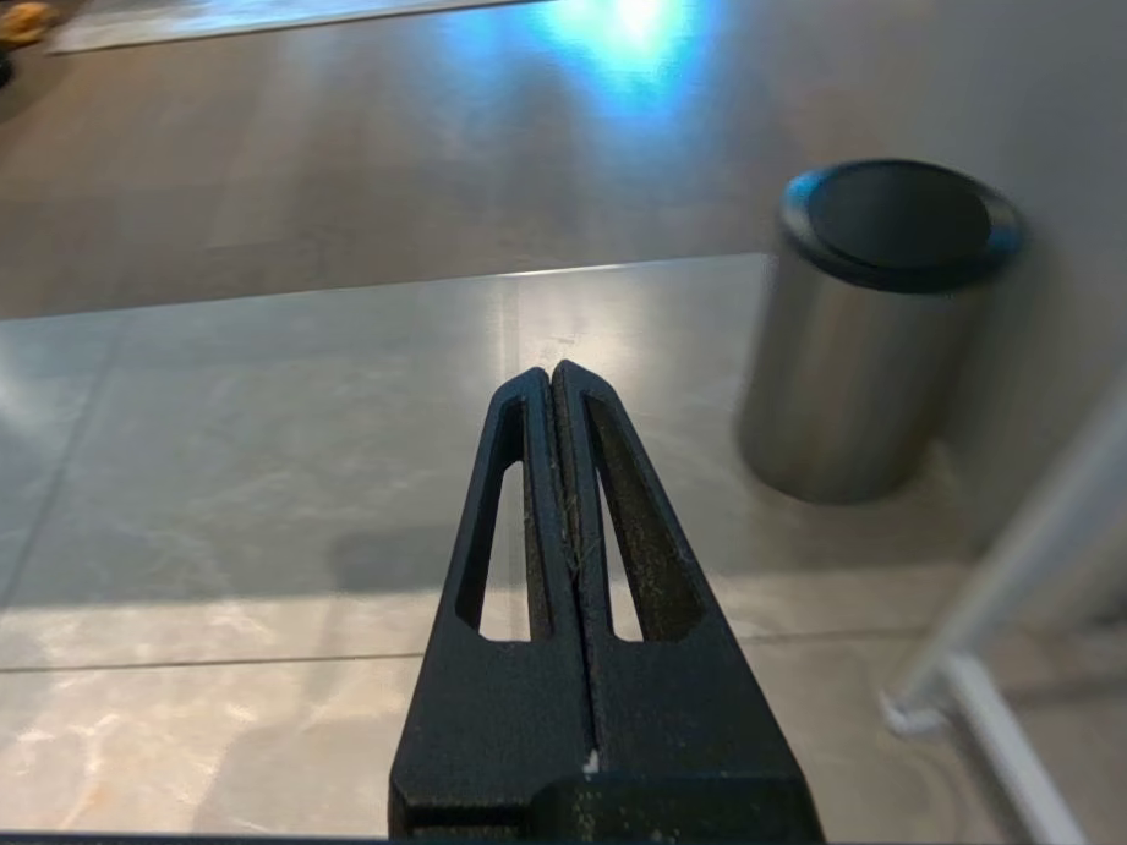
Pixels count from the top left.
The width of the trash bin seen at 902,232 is 18.3 centimeters.
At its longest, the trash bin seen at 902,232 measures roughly 34.4 centimeters.
